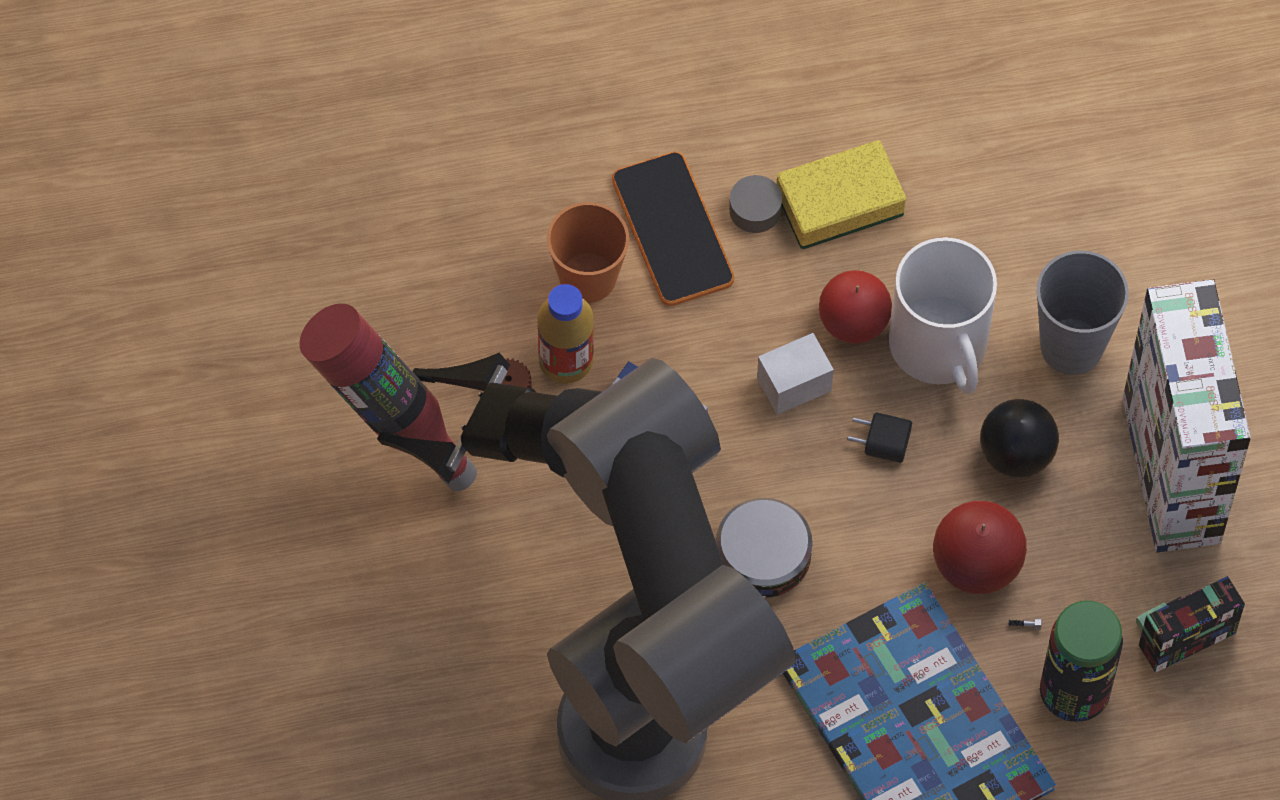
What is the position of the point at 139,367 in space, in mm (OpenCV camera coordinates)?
(-452, -29, 4519)

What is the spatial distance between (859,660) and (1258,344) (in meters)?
0.486

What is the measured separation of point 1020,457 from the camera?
4.428 metres

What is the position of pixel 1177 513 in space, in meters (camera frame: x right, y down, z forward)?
(0.470, 0.099, 4.377)

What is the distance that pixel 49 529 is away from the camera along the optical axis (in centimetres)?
444.9

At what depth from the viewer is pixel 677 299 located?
454.5 centimetres

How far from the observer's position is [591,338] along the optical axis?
4470mm

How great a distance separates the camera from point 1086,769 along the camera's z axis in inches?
171.67

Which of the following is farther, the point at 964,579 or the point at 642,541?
the point at 964,579

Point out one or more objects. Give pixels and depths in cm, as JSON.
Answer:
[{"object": "phone", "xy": [672, 228], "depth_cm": 457.7}, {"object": "box", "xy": [1191, 624], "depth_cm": 434.7}]

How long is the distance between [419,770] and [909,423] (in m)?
0.542

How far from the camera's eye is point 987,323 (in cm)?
445.7

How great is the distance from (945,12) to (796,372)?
1.396 feet

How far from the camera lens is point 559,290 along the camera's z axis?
4.424 metres

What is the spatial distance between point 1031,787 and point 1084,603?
177mm

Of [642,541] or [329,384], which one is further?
[329,384]

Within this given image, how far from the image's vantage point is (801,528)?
4419 mm
